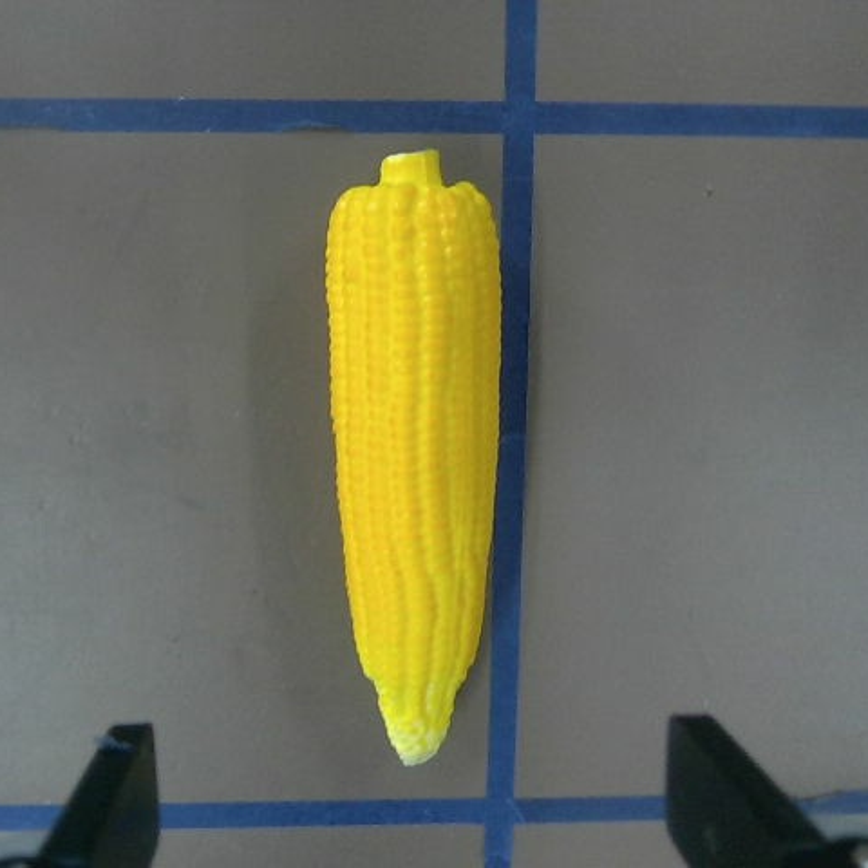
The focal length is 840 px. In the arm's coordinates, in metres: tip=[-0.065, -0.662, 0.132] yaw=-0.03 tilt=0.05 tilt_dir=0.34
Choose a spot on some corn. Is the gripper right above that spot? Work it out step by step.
Corn: at (415, 270)
Spot straight below the gripper: (373, 605)
Error right in the picture ≈ 0.012 m
Error up in the picture ≈ 0.096 m
Picture right, in the arm's axes = (cos(yaw), sin(yaw)) = (cos(-0.03), sin(-0.03)) = (1.000, -0.030)
Picture up, in the arm's axes = (-sin(yaw), cos(yaw)) = (0.030, 1.000)
Move = error right × picture right + error up × picture up = 0.012 × (1.000, -0.030) + 0.096 × (0.030, 1.000) = (0.015, 0.096) m
New position = tip + move = (-0.065, -0.662) + (0.015, 0.096) = (-0.050, -0.566) m
Length of the move = √(0.015² + 0.096²) = 0.097 m
Lined up (within 0.02 m)? 0.097 ≥ 0.02, so no
